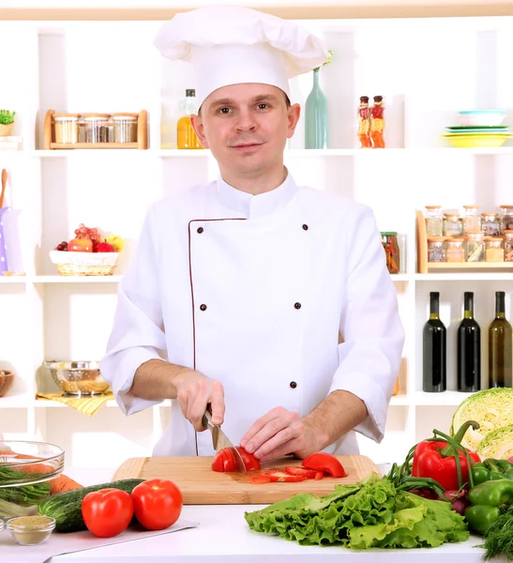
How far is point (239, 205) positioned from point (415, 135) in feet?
6.98

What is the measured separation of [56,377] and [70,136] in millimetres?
1057

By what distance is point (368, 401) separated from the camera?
196 cm

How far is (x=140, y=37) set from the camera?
4.10m

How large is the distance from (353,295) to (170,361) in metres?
0.48

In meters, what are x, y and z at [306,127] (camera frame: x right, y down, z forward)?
(0.22, -0.68, 3.96)

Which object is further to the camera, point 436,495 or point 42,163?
point 42,163

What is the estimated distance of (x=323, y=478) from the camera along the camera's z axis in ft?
5.55

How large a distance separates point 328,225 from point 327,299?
189 millimetres

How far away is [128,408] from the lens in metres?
2.15

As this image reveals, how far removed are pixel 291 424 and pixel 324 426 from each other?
129 millimetres

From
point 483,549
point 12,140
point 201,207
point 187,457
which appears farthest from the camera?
point 12,140

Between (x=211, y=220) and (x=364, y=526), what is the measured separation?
3.56ft

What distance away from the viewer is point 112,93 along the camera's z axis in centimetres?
412

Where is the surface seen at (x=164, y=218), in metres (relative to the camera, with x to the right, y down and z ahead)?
(-0.23, -0.16, 2.24)

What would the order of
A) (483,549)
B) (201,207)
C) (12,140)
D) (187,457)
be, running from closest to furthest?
(483,549), (187,457), (201,207), (12,140)

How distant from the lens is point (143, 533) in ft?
4.59

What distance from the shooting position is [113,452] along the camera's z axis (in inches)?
166

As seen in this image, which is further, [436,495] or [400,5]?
[400,5]

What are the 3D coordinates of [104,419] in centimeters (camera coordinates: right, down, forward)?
(-71, 65, 421)

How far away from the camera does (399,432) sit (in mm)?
4184

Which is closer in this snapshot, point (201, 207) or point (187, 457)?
point (187, 457)

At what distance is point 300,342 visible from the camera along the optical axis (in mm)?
2125
